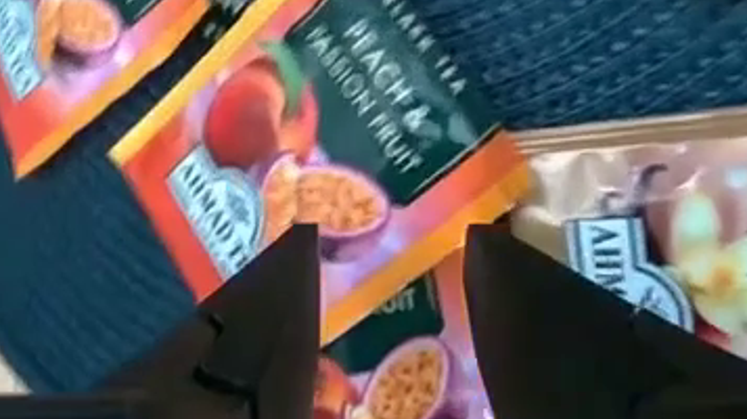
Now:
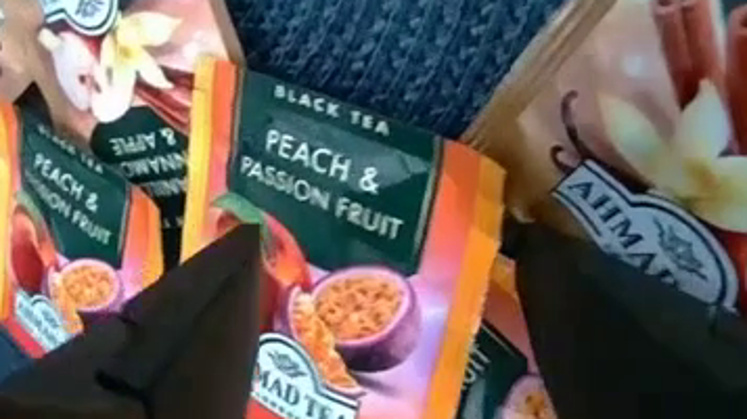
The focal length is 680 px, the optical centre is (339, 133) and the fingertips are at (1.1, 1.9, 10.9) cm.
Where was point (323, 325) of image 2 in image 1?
[293, 197]
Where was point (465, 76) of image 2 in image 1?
[543, 95]
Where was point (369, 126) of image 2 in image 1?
[446, 77]
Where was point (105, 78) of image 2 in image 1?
out of view
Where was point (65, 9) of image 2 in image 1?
out of view
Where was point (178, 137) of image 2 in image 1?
out of view
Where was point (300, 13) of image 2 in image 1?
out of view
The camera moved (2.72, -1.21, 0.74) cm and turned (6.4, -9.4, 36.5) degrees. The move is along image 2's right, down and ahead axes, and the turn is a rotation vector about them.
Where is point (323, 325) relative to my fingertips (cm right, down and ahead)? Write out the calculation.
In image 1: (293, 197)
Lens distortion: small
With the camera's turn undone = (293, 197) rotated by (-6.4, 9.4, -36.5) degrees = (470, 251)
Parallax in x = 470 - 323 = 147 px
Pixels from centre = 470 - 339 = 131 px
Depth = (focal length · move right - pixels from centre · move ahead) / parallax = (680 · 2.72 - 131 · 0.74) / 147 = (1849.6 - 96.94) / 147 = 1752.66 / 147 = 11.9 cm
Right of the camera = (x - centre x) · depth / focal length = (323 - 339) · 11.9 / 680 = -0.3 cm
Down from the camera = (y - centre y) · depth / focal length = (325 - 133) · 11.9 / 680 = 3.4 cm
From the fingertips = (right, down, depth) - fingertips = (-0.3, 3.4, 11.9) - (1.1, 1.9, 10.9) = (-1.4, 1.5, 1.0) cm
If I closed now, would that point be between the fingertips? maybe
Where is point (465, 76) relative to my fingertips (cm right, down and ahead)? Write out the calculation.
In image 1: (543, 95)
Lens distortion: small
With the camera's turn undone = (543, 95) rotated by (-6.4, 9.4, -36.5) degrees = (618, 11)
Parallax in x = 618 - 465 = 153 px
Pixels from centre = 618 - 339 = 279 px
Depth = (focal length · move right - pixels from centre · move ahead) / parallax = (680 · 2.72 - 279 · 0.74) / 153 = (1849.6 - 206.46) / 153 = 1643.14 / 153 = 10.7 cm
Right of the camera = (x - centre x) · depth / focal length = (465 - 339) · 10.7 / 680 = 2.0 cm
Down from the camera = (y - centre y) · depth / focal length = (76 - 133) · 10.7 / 680 = -0.9 cm
From the fingertips = (right, down, depth) - fingertips = (2.0, -0.9, 10.7) - (1.1, 1.9, 10.9) = (0.9, -2.8, -0.2) cm
If I closed now, would that point be between the fingertips? no
